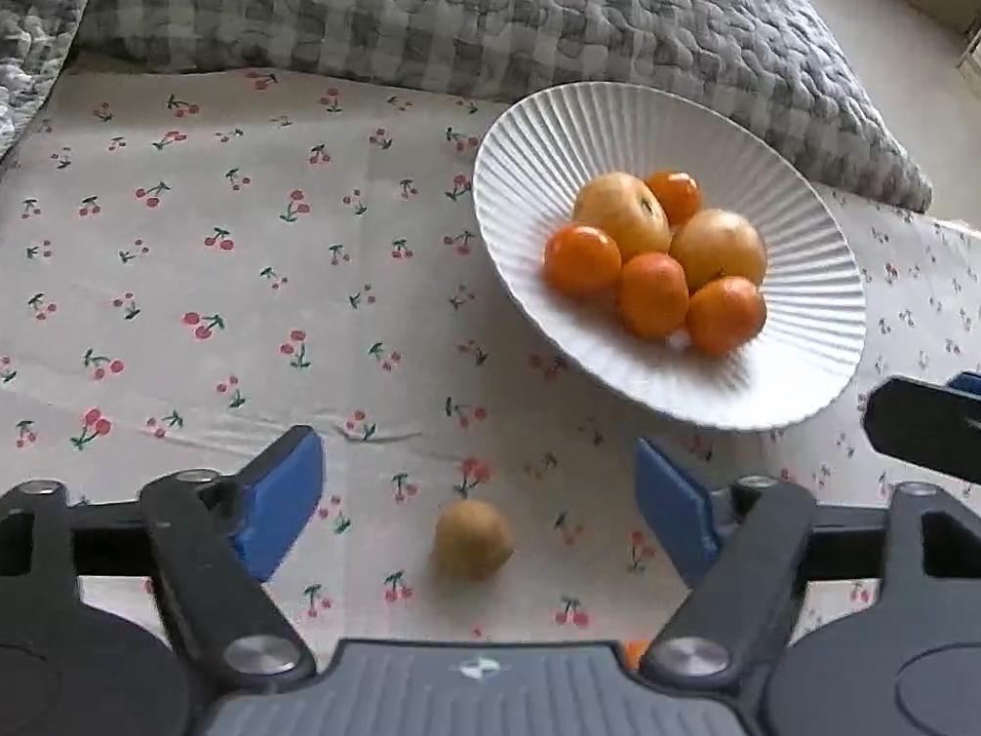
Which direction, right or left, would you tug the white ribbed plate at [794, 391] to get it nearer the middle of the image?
left

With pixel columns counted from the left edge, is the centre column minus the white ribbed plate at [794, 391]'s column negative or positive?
negative

